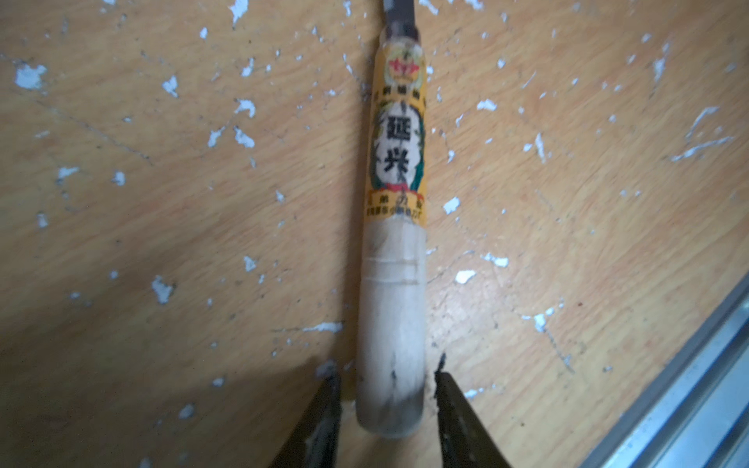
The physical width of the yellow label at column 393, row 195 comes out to 0.8 inches.
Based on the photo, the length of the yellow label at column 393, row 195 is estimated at 2.5 inches.
